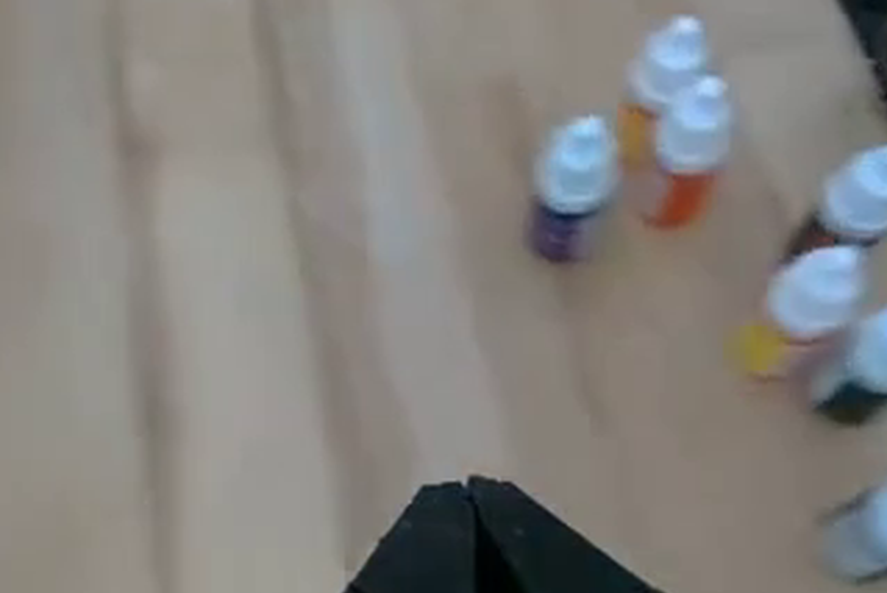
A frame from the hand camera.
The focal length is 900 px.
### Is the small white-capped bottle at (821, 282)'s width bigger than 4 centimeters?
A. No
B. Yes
A.

